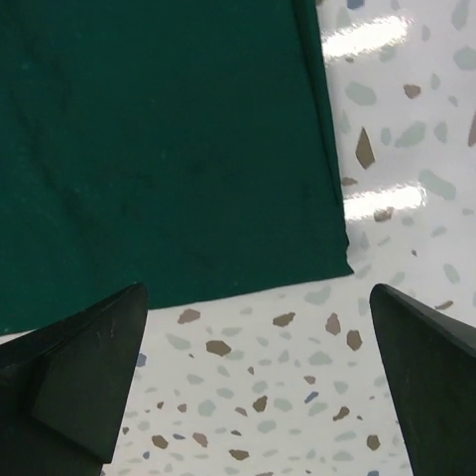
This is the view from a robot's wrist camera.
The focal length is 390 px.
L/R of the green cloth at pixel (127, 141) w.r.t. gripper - Left
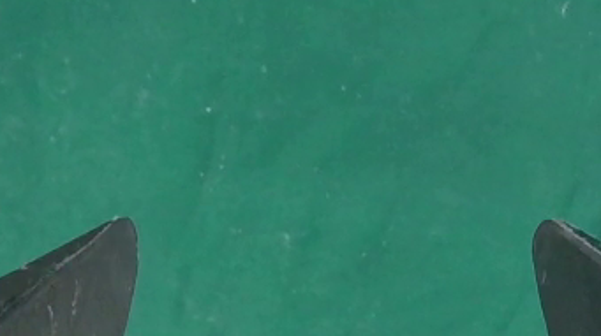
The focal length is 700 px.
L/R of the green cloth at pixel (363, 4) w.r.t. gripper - Right
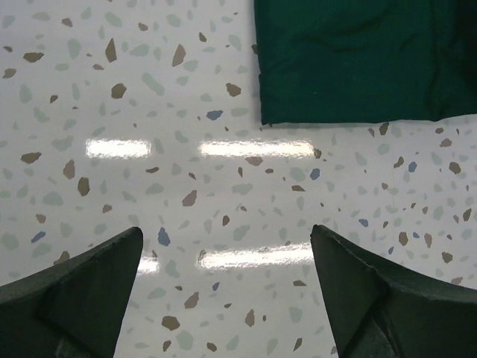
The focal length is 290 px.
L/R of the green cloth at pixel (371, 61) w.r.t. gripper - Right
